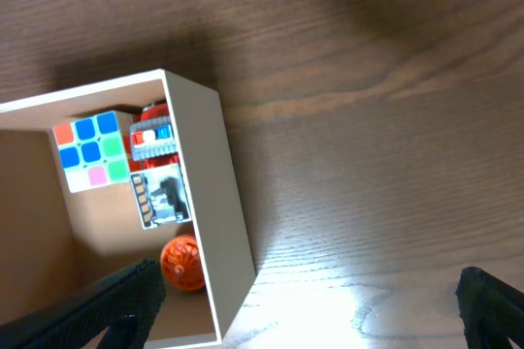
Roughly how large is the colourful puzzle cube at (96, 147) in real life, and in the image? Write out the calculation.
True size ≈ 5.5 cm
Opposite edges: (90, 118), (104, 185)
Size in pixels = √((104 - 90)² + (185 - 118)²) = 68 px
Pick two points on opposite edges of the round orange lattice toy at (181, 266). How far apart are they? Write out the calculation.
True size ≈ 4.8 cm
Opposite edges: (176, 237), (185, 290)
Size in pixels = √((185 - 176)² + (290 - 237)²) = 54 px
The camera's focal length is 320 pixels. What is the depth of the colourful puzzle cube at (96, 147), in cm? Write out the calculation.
Depth = focal length × true size / size in pixels = 320 × 5.5 / 68 = 25.9 cm
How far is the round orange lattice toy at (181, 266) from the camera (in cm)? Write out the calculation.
Depth = focal length × true size / size in pixels = 320 × 4.8 / 54 = 28.4 cm
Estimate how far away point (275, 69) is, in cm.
29.0
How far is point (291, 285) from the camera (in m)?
0.31
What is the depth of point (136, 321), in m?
0.08
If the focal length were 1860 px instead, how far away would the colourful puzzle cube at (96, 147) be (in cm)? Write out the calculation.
Depth = focal length × true size / size in pixels = 1860 × 5.5 / 68 = 150.4 cm
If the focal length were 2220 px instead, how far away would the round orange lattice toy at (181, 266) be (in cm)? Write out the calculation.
Depth = focal length × true size / size in pixels = 2220 × 4.8 / 54 = 197.3 cm
